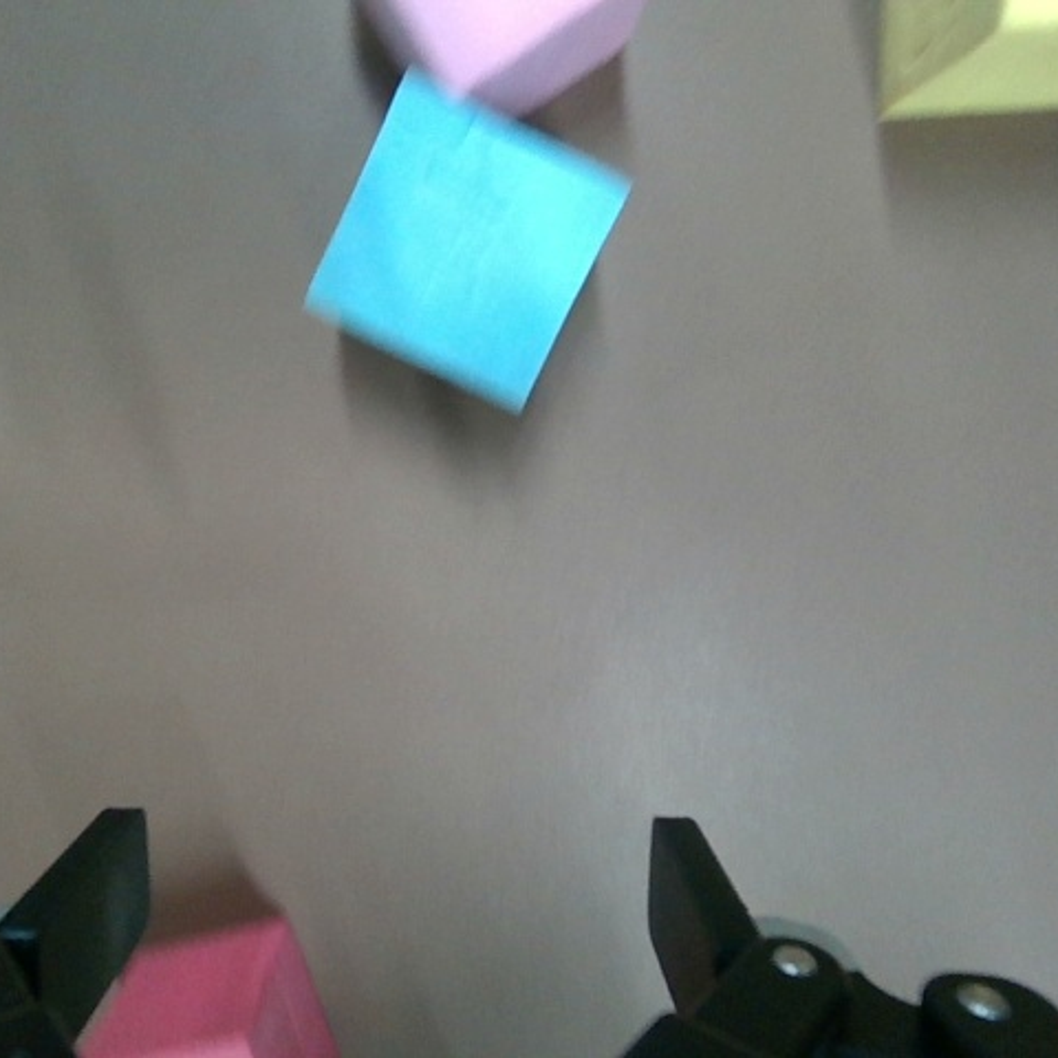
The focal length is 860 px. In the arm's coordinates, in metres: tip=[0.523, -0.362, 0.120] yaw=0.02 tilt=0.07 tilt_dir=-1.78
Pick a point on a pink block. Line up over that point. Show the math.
Pink block: at (230, 992)
Going straight down, the gripper lands at: (430, 662)
Error right in the picture ~ -0.066 m
Error up in the picture ~ -0.101 m
Picture right, in the arm's axes = (cos(yaw), sin(yaw)) = (cos(0.02), sin(0.02)) = (1.000, 0.020)
Picture up, in the arm's axes = (-sin(yaw), cos(yaw)) = (-0.020, 1.000)
Move = error right * picture right + error up * picture up = -0.066 * (1.000, 0.020) + (-0.101) * (-0.020, 1.000) = (-0.064, -0.102) m
New position = tip + move = (0.523, -0.362) + (-0.064, -0.102) = (0.459, -0.464) m
Length of the move = sqrt((-0.064)**2 + (-0.102)**2) = 0.120 m
Already lined up (within 0.02 m)? 0.120 >= 0.02, so no
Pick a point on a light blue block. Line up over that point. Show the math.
Light blue block: at (470, 236)
Going straight down, the gripper lands at: (430, 662)
Error right in the picture ~ 0.017 m
Error up in the picture ~ 0.127 m
Picture right, in the arm's axes = (cos(yaw), sin(yaw)) = (cos(0.02), sin(0.02)) = (1.000, 0.020)
Picture up, in the arm's axes = (-sin(yaw), cos(yaw)) = (-0.020, 1.000)
Move = error right * picture right + error up * picture up = 0.017 * (1.000, 0.020) + 0.127 * (-0.020, 1.000) = (0.014, 0.127) m
New position = tip + move = (0.523, -0.362) + (0.014, 0.127) = (0.537, -0.235) m
Length of the move = sqrt(0.014**2 + 0.127**2) = 0.128 m
Already lined up (within 0.02 m)? 0.128 >= 0.02, so no
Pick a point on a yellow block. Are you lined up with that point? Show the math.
Yellow block: at (959, 56)
Going straight down, the gripper lands at: (430, 662)
Error right in the picture ~ 0.141 m
Error up in the picture ~ 0.170 m
Picture right, in the arm's axes = (cos(yaw), sin(yaw)) = (cos(0.02), sin(0.02)) = (1.000, 0.020)
Picture up, in the arm's axes = (-sin(yaw), cos(yaw)) = (-0.020, 1.000)
Move = error right * picture right + error up * picture up = 0.141 * (1.000, 0.020) + 0.170 * (-0.020, 1.000) = (0.138, 0.173) m
New position = tip + move = (0.523, -0.362) + (0.138, 0.173) = (0.661, -0.189) m
Length of the move = sqrt(0.138**2 + 0.173**2) = 0.221 m
Lined up (within 0.02 m)? 0.221 >= 0.02, so no
